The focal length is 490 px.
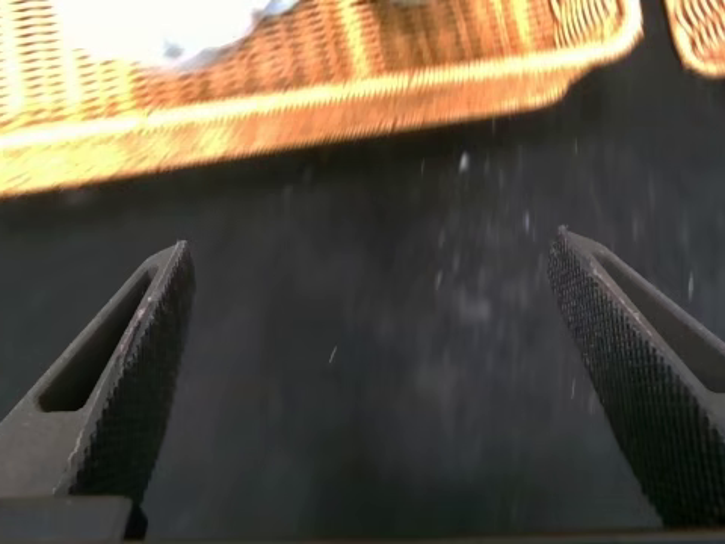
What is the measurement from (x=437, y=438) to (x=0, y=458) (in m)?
0.263

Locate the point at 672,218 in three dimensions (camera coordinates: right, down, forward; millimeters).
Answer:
(212, -37, 346)

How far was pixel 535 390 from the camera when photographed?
313mm

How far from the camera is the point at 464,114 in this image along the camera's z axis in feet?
1.030

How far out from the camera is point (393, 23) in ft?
1.025

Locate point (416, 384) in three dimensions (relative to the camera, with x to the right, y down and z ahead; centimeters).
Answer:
(3.2, 6.9, 30.1)

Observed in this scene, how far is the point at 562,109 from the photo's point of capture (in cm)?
33.9

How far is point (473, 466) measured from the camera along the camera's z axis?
0.300 metres

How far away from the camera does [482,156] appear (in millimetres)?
324

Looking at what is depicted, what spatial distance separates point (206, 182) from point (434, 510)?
239mm

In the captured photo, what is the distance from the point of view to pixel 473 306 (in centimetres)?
31.3

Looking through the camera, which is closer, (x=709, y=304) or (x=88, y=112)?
(x=88, y=112)

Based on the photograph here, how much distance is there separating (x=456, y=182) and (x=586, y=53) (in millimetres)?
99

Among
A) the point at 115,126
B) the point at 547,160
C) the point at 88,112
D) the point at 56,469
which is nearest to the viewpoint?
the point at 56,469

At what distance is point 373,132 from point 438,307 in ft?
0.387

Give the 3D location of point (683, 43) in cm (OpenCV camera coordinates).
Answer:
(22.2, -15.9, 35.0)

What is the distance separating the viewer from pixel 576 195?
33.5 centimetres

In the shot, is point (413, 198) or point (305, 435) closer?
point (305, 435)

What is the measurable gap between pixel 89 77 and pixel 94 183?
62 millimetres

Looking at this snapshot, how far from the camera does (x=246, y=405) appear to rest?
282mm

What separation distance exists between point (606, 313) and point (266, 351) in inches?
8.61

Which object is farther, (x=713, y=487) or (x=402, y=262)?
(x=402, y=262)

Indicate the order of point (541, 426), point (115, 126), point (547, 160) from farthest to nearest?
point (547, 160)
point (541, 426)
point (115, 126)
